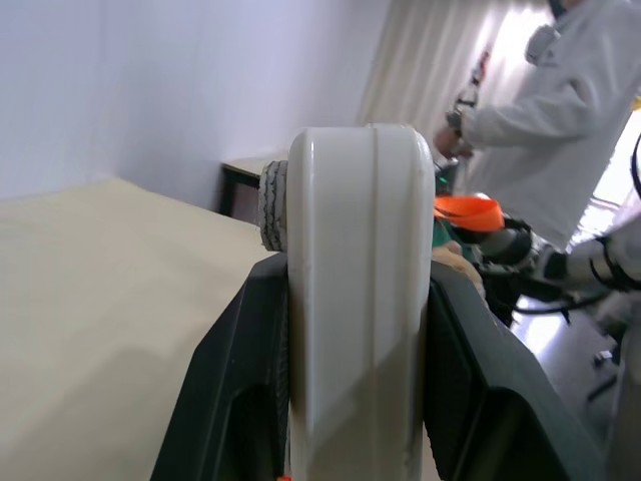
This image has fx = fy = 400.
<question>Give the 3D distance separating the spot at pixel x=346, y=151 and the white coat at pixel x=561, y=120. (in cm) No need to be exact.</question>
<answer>106</answer>
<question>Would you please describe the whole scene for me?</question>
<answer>A gripper with dark jaws holds a smooth white object with rounded corners in front of a pale tabletop. On the right, a person in a white garment stands near some robotic equipment and a bright orange item. A plain pale wall and light curtains are in the background.</answer>
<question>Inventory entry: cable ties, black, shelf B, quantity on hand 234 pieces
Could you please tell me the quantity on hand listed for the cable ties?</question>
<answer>234 pieces</answer>
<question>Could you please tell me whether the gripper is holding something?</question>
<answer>Yes, the gripper is holding a white object between its dark jaws.</answer>
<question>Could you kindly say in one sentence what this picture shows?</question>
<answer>It shows a close view of a white object held in a dark gripper beside a pale table, with a person in white in the background.</answer>
